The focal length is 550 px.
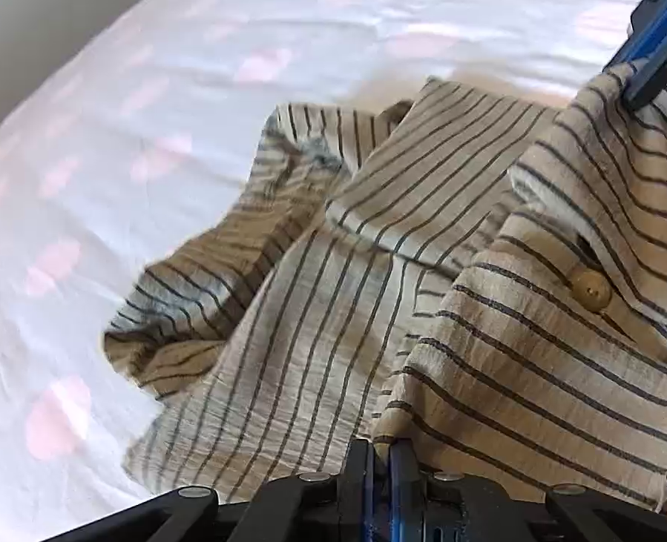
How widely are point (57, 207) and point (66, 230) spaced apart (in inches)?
2.51

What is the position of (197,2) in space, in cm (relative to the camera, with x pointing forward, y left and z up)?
(78.6, 22.0, 42.4)

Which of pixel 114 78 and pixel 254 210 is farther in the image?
pixel 114 78

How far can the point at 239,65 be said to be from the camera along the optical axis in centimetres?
53.8

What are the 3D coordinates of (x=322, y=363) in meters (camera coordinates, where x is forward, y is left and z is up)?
(0.234, 0.005, -0.039)

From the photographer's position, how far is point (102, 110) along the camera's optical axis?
2.112 ft

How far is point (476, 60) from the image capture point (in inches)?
15.13

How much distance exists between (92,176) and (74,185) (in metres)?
0.026

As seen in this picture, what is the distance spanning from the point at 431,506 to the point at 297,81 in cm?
42.3

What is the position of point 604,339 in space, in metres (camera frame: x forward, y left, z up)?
(0.163, -0.087, -0.021)

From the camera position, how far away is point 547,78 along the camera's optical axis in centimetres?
34.0

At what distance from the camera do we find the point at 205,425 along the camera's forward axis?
0.233 metres

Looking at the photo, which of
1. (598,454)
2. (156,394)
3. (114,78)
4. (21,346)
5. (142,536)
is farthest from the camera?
(114,78)

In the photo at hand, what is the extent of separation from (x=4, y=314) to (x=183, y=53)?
383 millimetres

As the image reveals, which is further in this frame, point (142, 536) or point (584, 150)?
point (584, 150)

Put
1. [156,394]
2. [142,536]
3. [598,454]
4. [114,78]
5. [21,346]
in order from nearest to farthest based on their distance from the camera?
[142,536] → [598,454] → [156,394] → [21,346] → [114,78]

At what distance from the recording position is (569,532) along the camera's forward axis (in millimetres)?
77

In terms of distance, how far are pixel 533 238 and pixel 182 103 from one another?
0.455 m

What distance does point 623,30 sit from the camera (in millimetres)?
344

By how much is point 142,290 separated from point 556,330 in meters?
0.213

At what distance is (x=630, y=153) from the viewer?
0.186m

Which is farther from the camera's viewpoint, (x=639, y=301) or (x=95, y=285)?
(x=95, y=285)

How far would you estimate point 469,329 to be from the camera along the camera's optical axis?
0.163m
